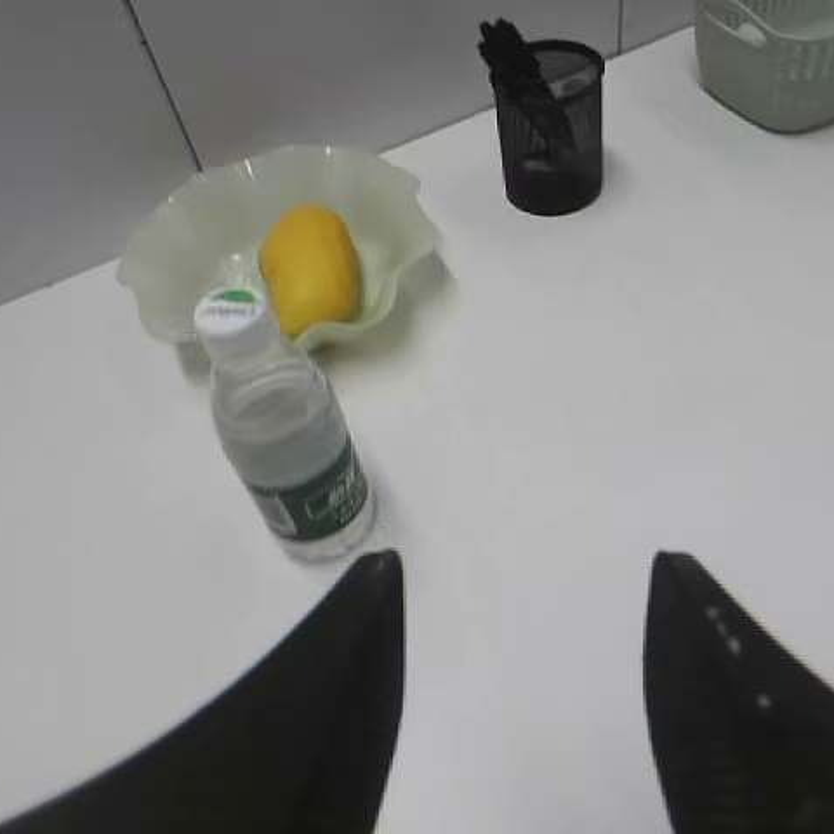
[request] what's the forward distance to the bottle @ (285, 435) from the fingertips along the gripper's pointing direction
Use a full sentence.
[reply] Looking down the gripper's axis, the fingertips are behind the bottle @ (285, 435) by 10.2 in.
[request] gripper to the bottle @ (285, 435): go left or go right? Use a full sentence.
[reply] Relative to the gripper, the bottle @ (285, 435) is on the left.
